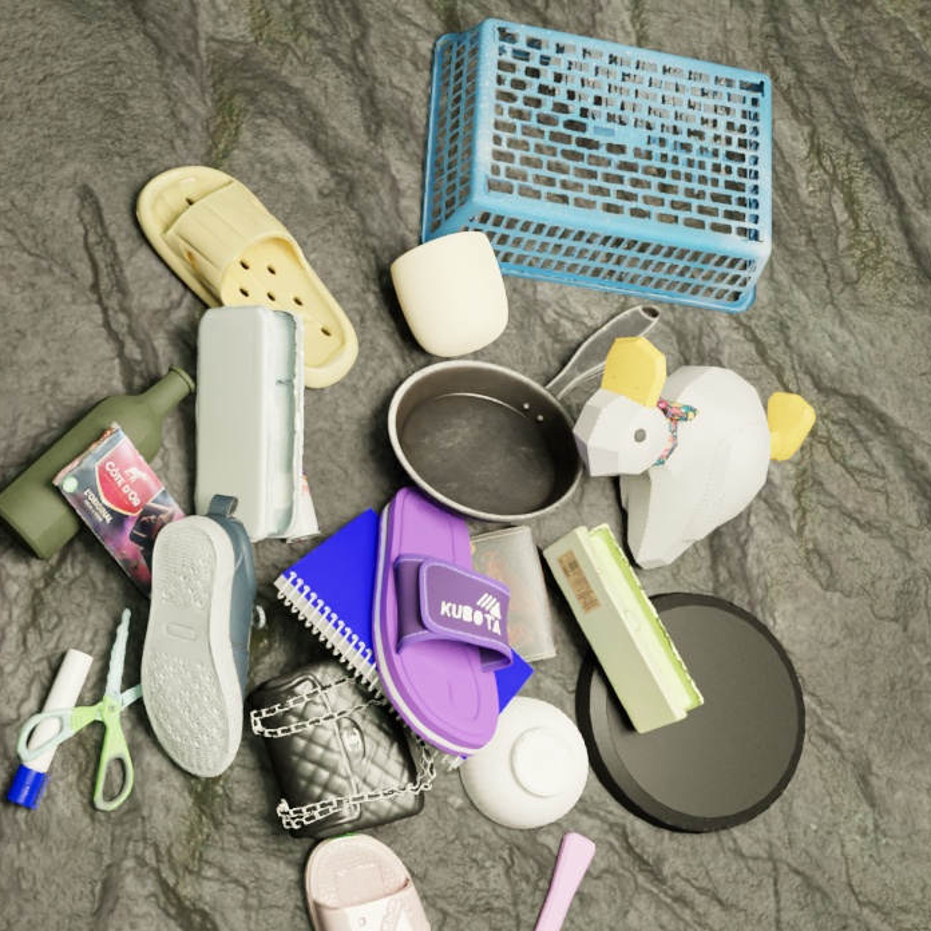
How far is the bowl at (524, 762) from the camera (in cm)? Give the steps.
Opposite edges: (568, 716), (488, 818)
True span across the line of sight ≈ 11.6 cm
Span in pixels = √((568 - 488)² + (818 - 716)²) = 130 px
Focal length ≈ 1230 px
Distance = focal length × true span / span in pixels = 1230 × 11.6 / 130 = 109.8 cm
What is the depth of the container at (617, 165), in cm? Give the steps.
Opposite edges: (428, 134), (772, 194)
True span across the line of sight ≈ 35.1 cm
Span in pixels = √((772 - 428)² + (194 - 134)²) = 349 px
Distance = focal length × true span / span in pixels = 1230 × 35.1 / 349 = 123.7 cm
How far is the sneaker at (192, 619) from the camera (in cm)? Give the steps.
Opposite edges: (216, 495), (190, 773)
True span across the line of sight ≈ 23.9 cm
Span in pixels = √((216 - 190)² + (773 - 495)²) = 279 px
Distance = focal length × true span / span in pixels = 1230 × 23.9 / 279 = 105.4 cm
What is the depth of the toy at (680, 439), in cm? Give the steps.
Opposite edges: (729, 370), (637, 566)
True span across the line of sight ≈ 19.9 cm
Span in pixels = √((729 - 637)² + (566 - 370)²) = 217 px
Distance = focal length × true span / span in pixels = 1230 × 19.9 / 217 = 112.8 cm
